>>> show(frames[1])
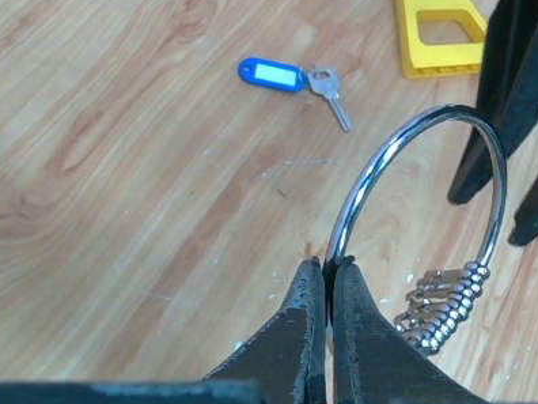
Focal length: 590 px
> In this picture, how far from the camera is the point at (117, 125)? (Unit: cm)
It's about 38.6 cm away.
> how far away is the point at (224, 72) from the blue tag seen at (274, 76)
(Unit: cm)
That's roughly 3.4 cm.
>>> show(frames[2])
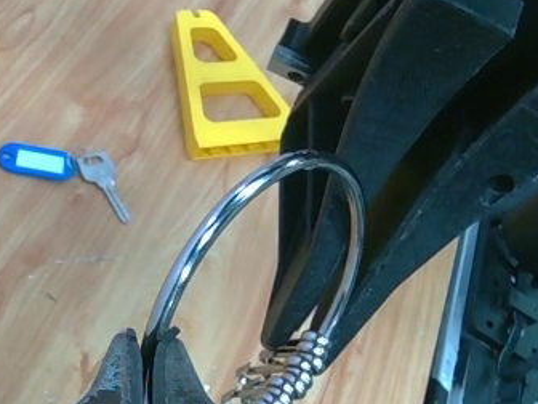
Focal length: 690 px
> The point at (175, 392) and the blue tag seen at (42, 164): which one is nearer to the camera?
The point at (175, 392) is in front.
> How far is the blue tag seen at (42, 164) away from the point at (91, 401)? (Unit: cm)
About 33.9 cm apart.
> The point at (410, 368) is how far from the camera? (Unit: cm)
Looks like 47.5 cm.
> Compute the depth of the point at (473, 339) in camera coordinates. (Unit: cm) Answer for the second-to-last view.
Around 38.1 cm.
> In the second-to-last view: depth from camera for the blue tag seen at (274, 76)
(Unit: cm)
Maybe 42.0 cm.
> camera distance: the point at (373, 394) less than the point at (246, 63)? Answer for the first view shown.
yep
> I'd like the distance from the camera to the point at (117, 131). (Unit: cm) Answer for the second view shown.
Depth: 46.5 cm.
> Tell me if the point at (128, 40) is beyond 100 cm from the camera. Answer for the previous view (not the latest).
nope
